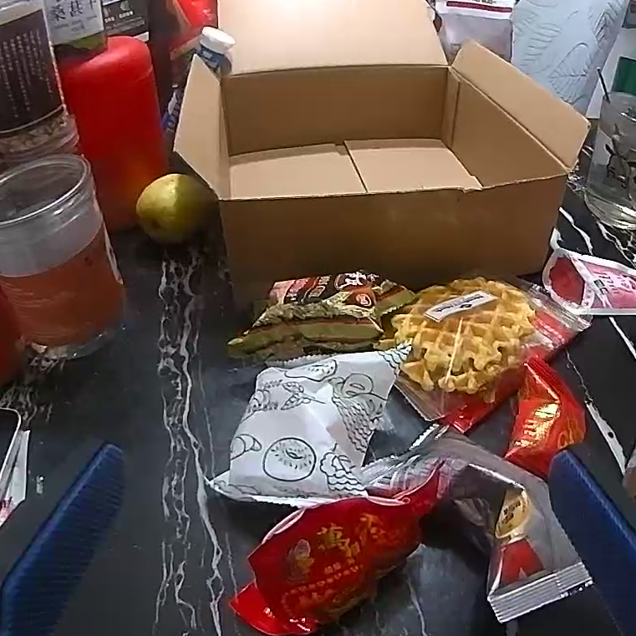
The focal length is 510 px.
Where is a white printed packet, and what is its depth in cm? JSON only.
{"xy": [308, 424], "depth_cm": 21.4}
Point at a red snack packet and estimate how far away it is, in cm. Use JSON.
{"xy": [323, 560], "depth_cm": 16.8}
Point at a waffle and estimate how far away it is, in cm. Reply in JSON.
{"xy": [461, 353], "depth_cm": 26.9}
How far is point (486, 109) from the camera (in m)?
0.43
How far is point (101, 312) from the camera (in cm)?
30.7
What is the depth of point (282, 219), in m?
0.30
